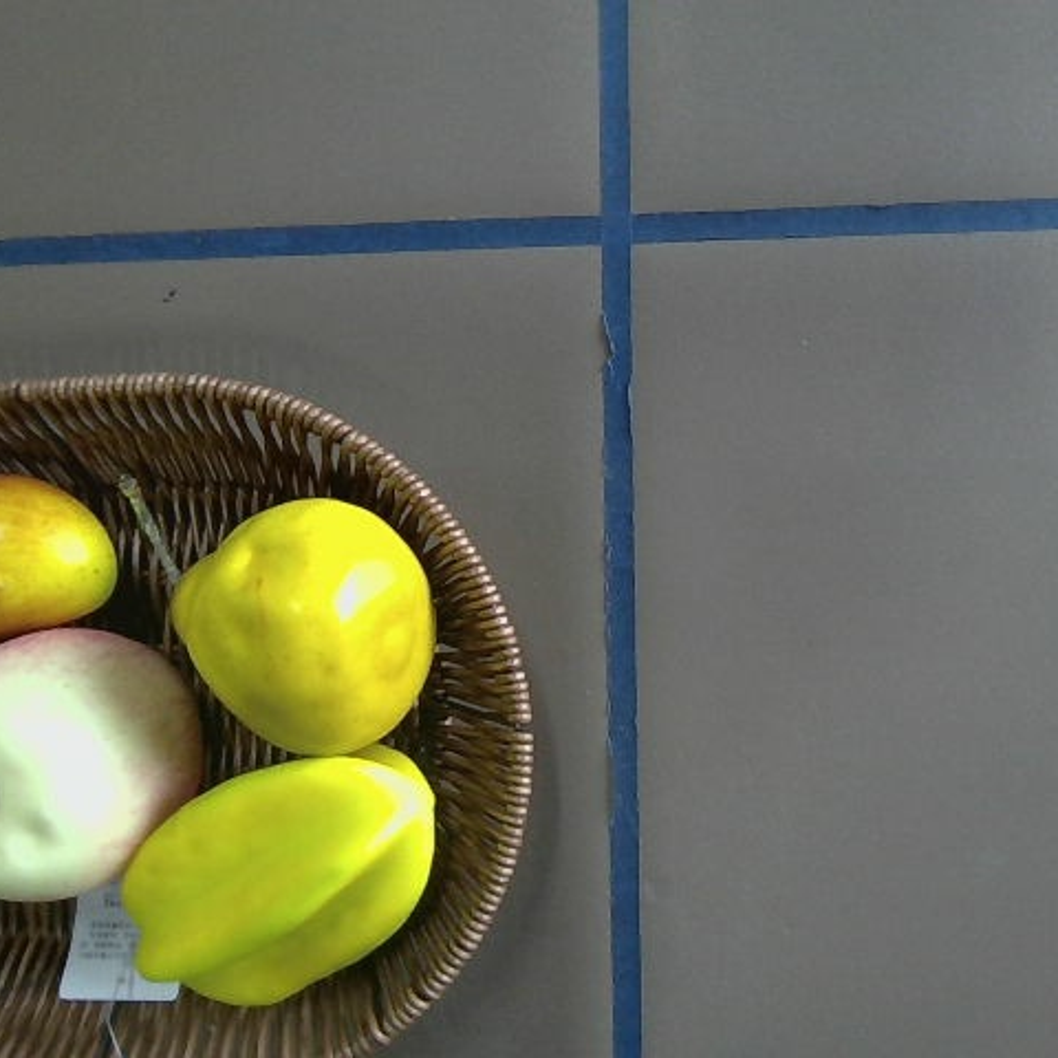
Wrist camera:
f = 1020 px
In reality, the pear is 67 mm wide.
In camera coordinates, the pear has a depth of 276 mm.
